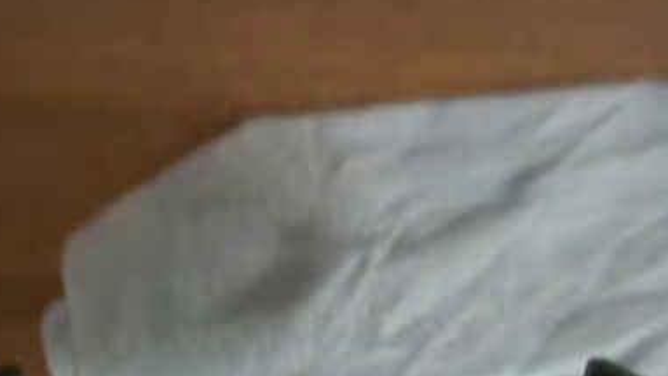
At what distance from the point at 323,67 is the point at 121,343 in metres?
0.096

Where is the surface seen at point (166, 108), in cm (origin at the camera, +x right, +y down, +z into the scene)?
(-4.9, -2.3, 16.3)

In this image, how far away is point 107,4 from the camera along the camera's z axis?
0.556 feet

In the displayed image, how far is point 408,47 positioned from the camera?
171 mm

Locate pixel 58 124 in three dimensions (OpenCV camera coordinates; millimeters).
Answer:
(-79, -18, 160)

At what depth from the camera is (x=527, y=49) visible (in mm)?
174

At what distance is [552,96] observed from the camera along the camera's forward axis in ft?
0.558

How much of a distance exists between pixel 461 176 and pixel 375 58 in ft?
0.142

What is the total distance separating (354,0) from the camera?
0.174 meters

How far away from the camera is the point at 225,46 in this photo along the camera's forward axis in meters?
0.168

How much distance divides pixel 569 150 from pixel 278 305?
94mm

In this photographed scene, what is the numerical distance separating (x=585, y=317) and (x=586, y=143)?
50 mm

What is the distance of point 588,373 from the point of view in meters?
0.096

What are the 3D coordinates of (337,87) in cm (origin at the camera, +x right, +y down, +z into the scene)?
(0.1, -2.9, 16.7)

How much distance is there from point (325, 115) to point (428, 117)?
0.030 m

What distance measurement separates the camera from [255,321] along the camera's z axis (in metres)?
0.150

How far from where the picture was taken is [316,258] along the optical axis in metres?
0.155

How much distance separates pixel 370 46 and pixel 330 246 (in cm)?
6.2
